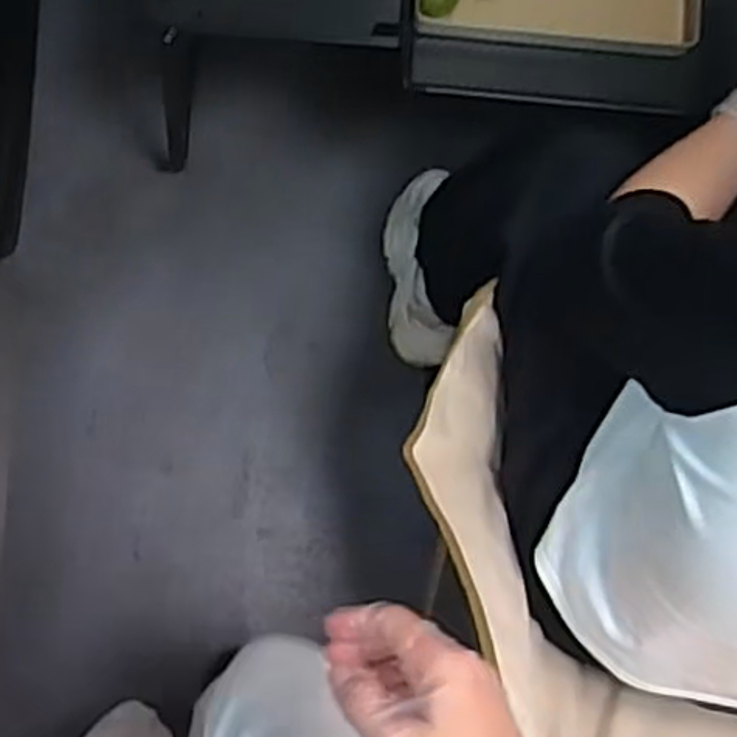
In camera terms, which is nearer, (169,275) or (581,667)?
(581,667)

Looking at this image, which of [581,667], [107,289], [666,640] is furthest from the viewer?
[107,289]

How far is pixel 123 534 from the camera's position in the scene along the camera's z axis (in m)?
1.291

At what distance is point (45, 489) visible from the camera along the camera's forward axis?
1250 mm

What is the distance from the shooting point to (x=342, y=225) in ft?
4.665

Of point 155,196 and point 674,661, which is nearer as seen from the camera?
point 674,661

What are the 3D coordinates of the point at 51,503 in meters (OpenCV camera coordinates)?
(-0.430, 0.183, 1.250)

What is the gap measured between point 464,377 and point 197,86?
2.243 feet

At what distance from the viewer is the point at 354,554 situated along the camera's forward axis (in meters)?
1.348

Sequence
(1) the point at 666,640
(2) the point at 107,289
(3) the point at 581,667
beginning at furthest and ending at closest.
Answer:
1. (2) the point at 107,289
2. (3) the point at 581,667
3. (1) the point at 666,640

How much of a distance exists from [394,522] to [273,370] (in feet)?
0.907

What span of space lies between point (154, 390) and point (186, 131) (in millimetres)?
387

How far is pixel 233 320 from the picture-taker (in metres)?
1.375

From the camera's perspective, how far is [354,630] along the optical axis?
17.92 inches

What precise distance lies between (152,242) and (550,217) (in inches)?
25.45

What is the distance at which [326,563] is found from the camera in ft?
4.405

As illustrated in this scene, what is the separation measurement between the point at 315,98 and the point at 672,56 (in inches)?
20.42

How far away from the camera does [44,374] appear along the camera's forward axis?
4.150ft

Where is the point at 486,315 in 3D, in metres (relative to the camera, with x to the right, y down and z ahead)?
(0.116, -0.053, 1.012)

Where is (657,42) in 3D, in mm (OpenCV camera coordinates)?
(300, -347, 1080)

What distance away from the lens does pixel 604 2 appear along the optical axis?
1079 millimetres

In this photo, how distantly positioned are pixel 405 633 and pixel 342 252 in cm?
103.8

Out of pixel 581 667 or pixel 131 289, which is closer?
pixel 581 667
